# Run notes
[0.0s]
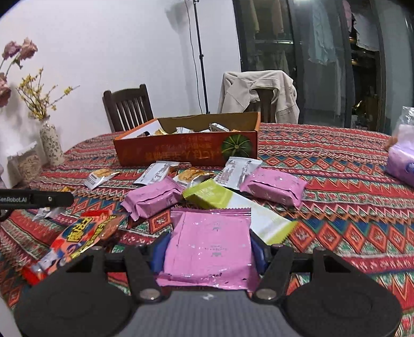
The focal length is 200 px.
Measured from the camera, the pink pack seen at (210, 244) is 11.5 cm away.
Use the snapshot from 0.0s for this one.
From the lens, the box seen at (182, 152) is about 39.6 cm away.
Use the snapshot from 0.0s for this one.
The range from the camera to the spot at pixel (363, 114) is 259.6 cm.
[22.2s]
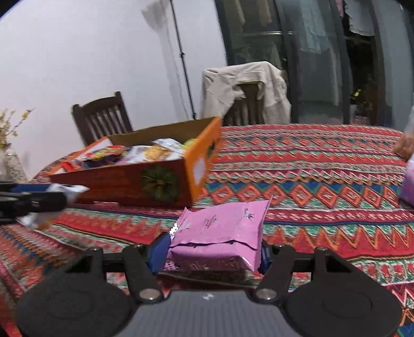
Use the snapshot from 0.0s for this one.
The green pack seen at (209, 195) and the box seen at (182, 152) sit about 16.2 cm from each other.
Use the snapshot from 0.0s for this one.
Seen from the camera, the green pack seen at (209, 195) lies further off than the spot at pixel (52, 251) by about 9.6 cm.
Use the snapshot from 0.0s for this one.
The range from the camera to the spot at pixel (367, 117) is 255.5 cm.
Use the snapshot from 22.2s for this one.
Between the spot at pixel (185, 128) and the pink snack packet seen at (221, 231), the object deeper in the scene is the spot at pixel (185, 128).
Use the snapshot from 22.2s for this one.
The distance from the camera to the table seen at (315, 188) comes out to 23.6 cm.
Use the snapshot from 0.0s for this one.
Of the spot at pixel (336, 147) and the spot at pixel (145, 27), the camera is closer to the spot at pixel (336, 147).
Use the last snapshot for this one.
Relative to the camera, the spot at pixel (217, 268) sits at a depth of 10.8 cm.
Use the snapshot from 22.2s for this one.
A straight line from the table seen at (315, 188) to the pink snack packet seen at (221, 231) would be 17.8 cm long.
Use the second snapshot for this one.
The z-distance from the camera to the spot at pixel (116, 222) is 24.7 cm.
